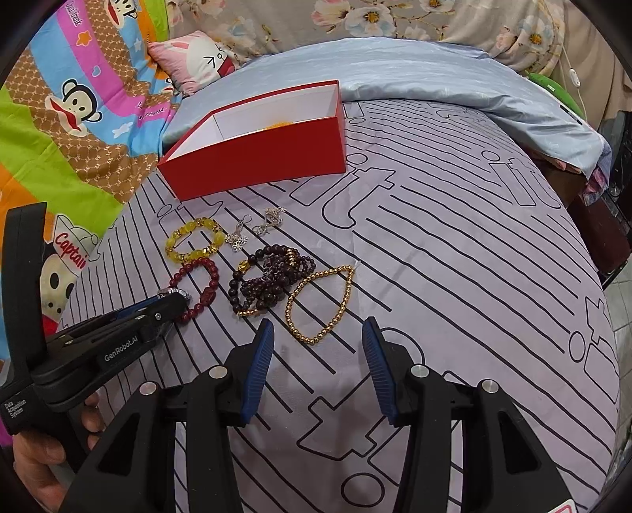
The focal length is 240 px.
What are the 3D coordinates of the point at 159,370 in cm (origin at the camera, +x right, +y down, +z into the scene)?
(-13.2, 9.4, 15.9)

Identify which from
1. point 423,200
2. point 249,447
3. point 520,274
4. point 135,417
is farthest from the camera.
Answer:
point 423,200

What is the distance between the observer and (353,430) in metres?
0.115

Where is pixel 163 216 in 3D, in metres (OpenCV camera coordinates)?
(-0.208, -0.057, 0.286)

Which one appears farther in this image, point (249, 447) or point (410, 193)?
point (410, 193)

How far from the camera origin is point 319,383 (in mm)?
138

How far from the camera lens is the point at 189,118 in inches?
18.63

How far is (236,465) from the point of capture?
109mm

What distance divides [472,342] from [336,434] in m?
0.104

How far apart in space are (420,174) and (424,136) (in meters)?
0.097

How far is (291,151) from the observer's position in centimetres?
23.3

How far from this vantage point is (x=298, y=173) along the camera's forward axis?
258 mm

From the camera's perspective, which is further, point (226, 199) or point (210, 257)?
point (226, 199)

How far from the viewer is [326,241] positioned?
0.672 ft

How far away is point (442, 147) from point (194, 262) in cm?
31.4

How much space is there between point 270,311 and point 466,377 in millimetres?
144

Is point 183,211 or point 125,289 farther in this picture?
point 183,211

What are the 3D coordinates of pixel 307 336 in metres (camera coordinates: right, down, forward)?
(-0.006, 0.054, 0.159)

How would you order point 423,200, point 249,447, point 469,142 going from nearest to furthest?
1. point 249,447
2. point 423,200
3. point 469,142

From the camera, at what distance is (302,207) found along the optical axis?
0.770 feet

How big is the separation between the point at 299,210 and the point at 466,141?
246 mm

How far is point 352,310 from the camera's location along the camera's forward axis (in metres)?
0.164

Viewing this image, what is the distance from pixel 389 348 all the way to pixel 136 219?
1.282 feet
